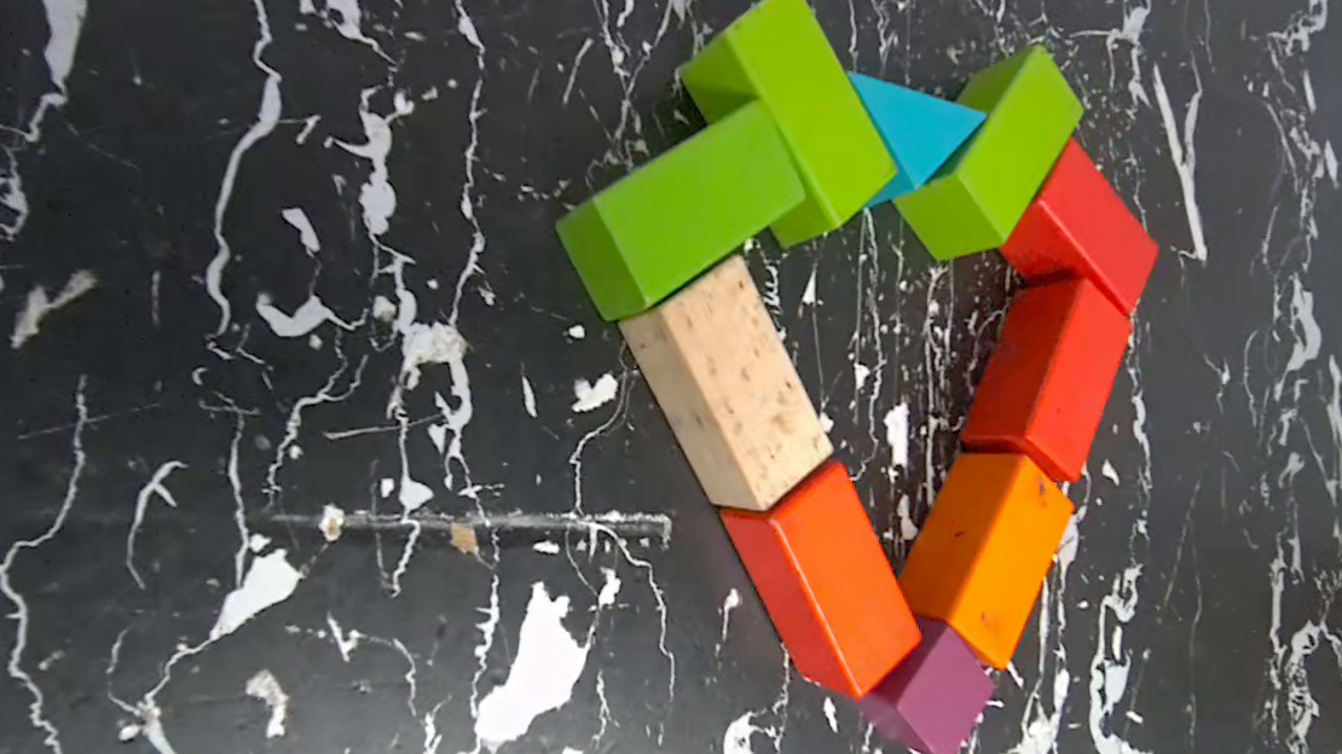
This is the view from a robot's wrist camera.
Query: will need to grip the orange brick at <813, 555>, how wide is it
a) 12.6 inches
b) 6.2 inches
c) 1.5 inches
d) 3.0 inches
Result: c
Query: How long is the orange brick at <813, 555> from one end to the other?
a) 2.3 inches
b) 4.3 inches
Result: a
Query: How far do you reckon the green brick at <773, 62> is from the purple cube at <925, 706>?
a) 7.0 inches
b) 3.4 inches
Result: a
